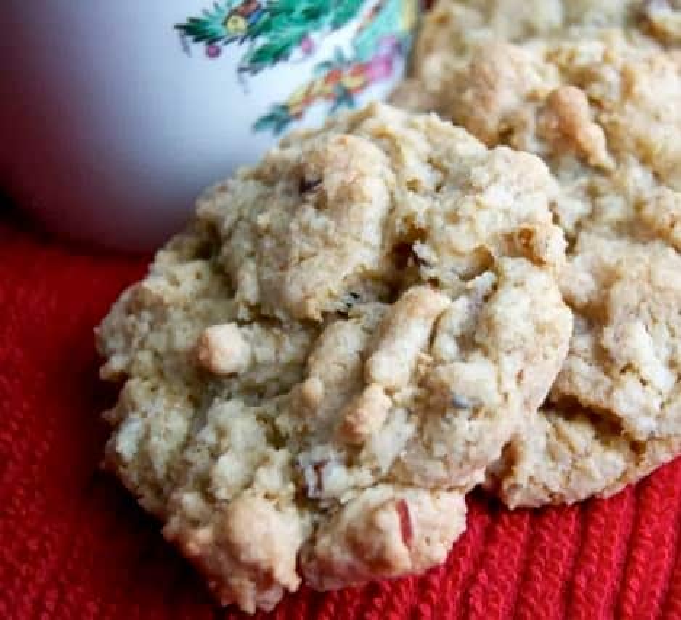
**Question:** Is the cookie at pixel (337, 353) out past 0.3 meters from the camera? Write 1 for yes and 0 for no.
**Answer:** 0

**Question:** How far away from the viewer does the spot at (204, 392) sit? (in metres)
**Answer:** That's 0.247 meters.

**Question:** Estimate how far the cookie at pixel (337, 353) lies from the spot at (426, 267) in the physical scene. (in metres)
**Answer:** Looks like 0.017 meters.

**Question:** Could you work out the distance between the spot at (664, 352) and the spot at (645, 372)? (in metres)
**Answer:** They're about 0.004 meters apart.

